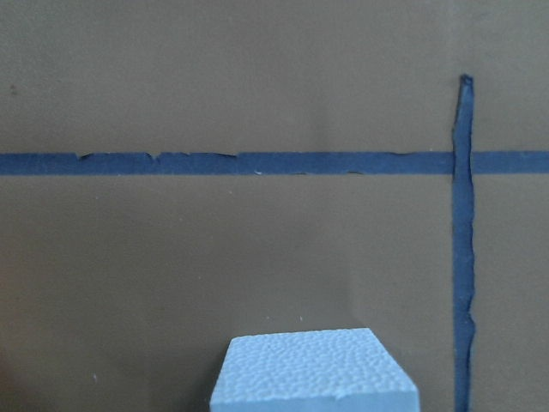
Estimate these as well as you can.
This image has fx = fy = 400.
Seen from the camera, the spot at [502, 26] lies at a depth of 17 cm.
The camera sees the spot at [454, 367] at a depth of 17 cm.
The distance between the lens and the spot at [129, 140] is 17 cm.
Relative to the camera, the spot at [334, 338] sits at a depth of 16 cm.
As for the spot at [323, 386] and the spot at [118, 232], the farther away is the spot at [118, 232].
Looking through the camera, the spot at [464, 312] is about 17 cm away.
